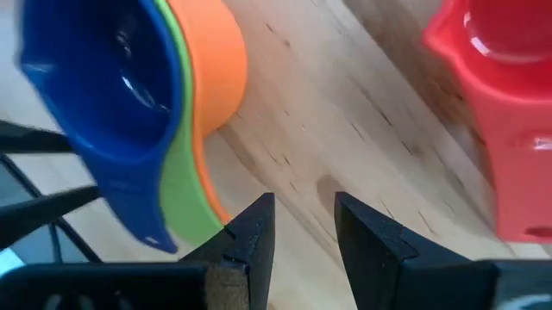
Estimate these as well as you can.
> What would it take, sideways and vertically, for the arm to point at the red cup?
right: 68 millimetres, up: 52 millimetres
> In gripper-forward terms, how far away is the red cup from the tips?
9 millimetres
